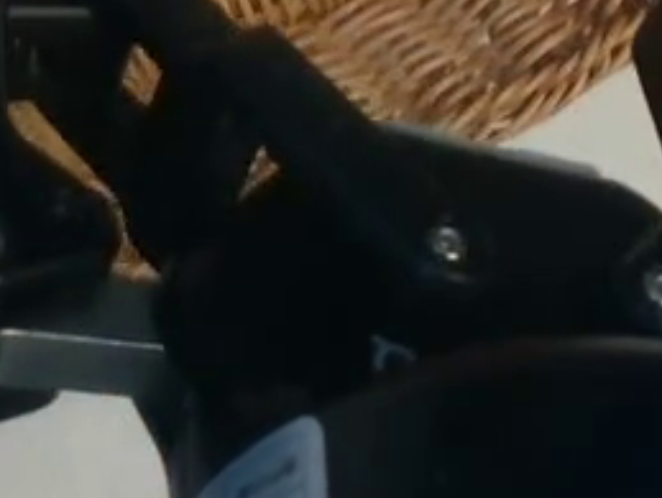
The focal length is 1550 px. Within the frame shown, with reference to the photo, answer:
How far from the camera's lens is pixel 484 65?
0.423m

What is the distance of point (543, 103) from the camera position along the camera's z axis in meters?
0.419

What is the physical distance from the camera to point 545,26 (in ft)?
1.392

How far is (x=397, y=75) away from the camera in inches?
16.73

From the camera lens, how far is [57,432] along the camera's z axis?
506 mm

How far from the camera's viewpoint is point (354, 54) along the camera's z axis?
0.429 meters

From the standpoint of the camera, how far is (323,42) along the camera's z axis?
0.432 meters

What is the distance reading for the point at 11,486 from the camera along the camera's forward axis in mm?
513
